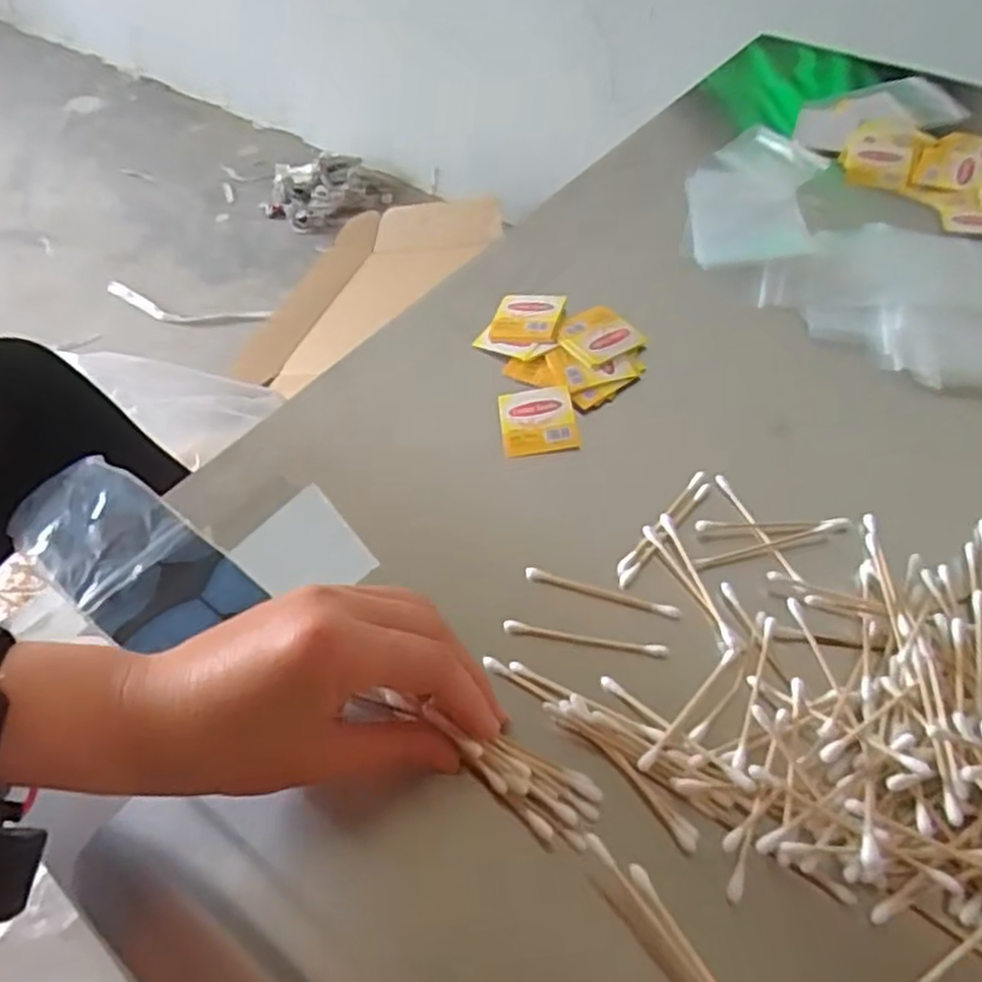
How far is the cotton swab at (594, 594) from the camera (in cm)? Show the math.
Edge pixels: (525, 572), (680, 615)
Real size ≈ 7.5 cm
Size in pixels = √((680 - 525)² + (615 - 572)²) = 161 px
Focal length ≈ 770 px
Distance from the camera = focal length · real size / size in pixels = 770 · 7.5 / 161 = 35.9 cm
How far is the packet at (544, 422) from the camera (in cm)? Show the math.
Edge pixels: (499, 426), (576, 415)
Real size ≈ 4.2 cm
Size in pixels = √((576 - 499)² + (426 - 415)²) = 78 px
Distance from the camera = focal length · real size / size in pixels = 770 · 4.2 / 78 = 41.5 cm
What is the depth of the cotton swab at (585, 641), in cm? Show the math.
Edge pixels: (502, 626), (669, 654)
Real size ≈ 7.5 cm
Size in pixels = √((669 - 502)² + (654 - 626)²) = 169 px
Distance from the camera = focal length · real size / size in pixels = 770 · 7.5 / 169 = 34.2 cm
